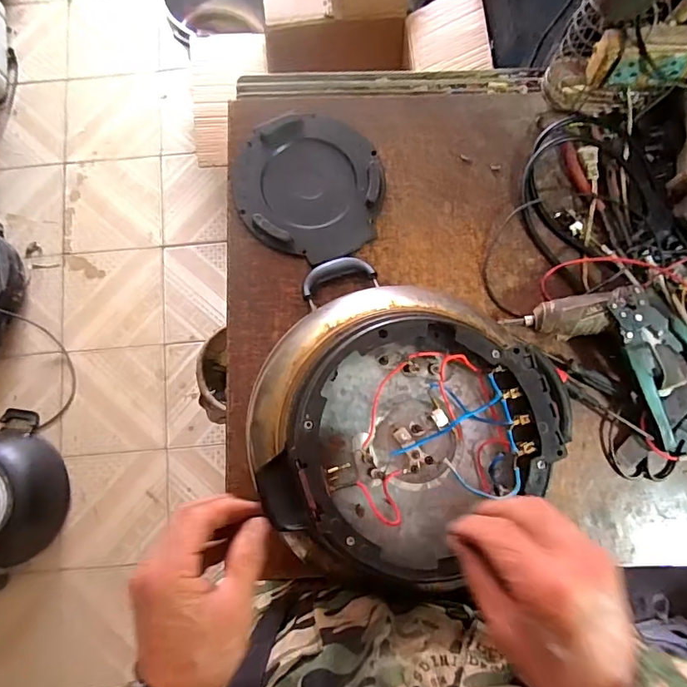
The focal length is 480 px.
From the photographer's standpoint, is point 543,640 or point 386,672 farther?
point 386,672

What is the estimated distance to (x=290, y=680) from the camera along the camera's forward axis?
361mm

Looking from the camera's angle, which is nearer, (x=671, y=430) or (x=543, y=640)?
(x=543, y=640)

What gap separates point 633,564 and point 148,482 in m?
1.162

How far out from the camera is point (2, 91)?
59.05 inches

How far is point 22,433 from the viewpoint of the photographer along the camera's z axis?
4.159 ft

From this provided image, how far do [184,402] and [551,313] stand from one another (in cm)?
107.7

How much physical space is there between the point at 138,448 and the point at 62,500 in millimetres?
224

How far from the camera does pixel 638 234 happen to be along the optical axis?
58.9 centimetres

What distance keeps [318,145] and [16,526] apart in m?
1.221

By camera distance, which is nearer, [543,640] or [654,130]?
[543,640]

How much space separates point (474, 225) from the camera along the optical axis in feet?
1.988

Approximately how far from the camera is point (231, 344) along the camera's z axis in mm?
577

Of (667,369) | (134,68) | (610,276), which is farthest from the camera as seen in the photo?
(134,68)

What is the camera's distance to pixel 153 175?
4.856 ft

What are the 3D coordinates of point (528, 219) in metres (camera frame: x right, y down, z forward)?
(0.233, -0.155, 0.604)

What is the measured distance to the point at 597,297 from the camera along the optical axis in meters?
0.554

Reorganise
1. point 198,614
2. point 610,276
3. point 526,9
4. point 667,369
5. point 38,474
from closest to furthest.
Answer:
point 198,614
point 667,369
point 610,276
point 526,9
point 38,474

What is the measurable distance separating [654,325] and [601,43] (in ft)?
1.017

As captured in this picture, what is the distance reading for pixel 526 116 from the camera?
24.95 inches

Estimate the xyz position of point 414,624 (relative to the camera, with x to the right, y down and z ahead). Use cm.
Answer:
(5.6, 22.1, 37.8)

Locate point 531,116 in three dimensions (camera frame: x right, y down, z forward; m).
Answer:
(0.248, -0.300, 0.634)

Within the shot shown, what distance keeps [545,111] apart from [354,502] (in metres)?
0.562
